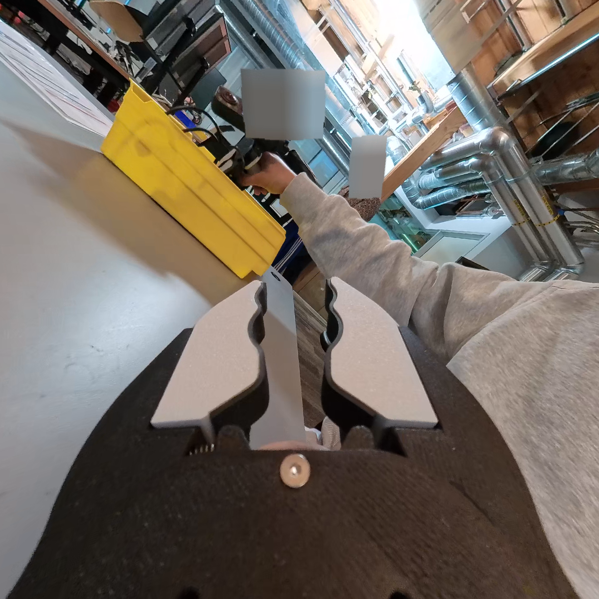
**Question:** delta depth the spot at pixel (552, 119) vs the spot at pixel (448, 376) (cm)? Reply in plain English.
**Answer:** Roughly 247.8 centimeters farther from the camera.

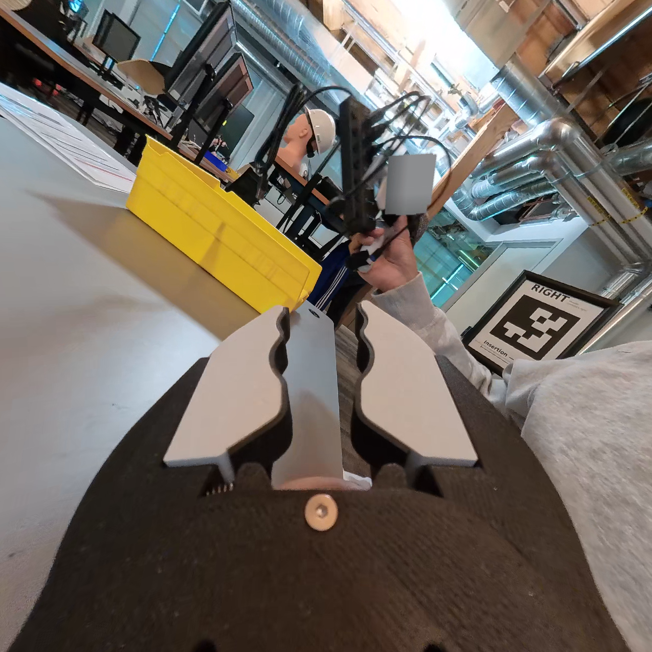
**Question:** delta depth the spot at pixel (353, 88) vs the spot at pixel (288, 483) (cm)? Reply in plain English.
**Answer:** Roughly 377.5 centimeters farther from the camera.

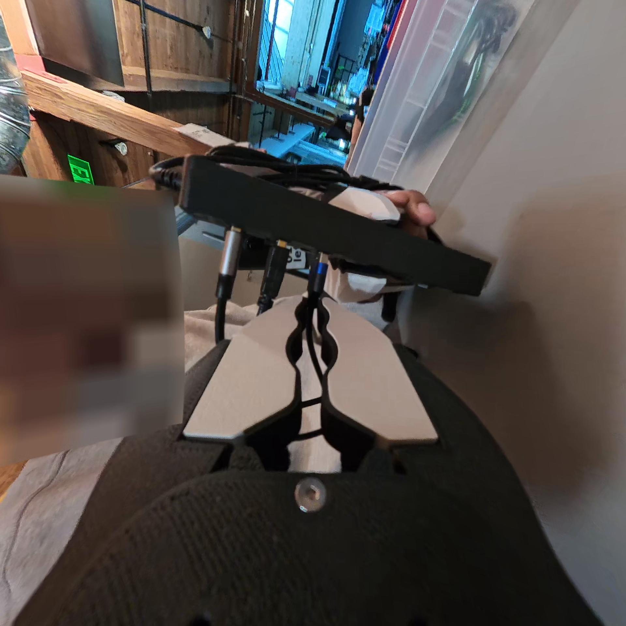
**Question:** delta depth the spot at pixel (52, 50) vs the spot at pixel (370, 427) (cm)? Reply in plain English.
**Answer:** Roughly 162.0 centimeters farther from the camera.

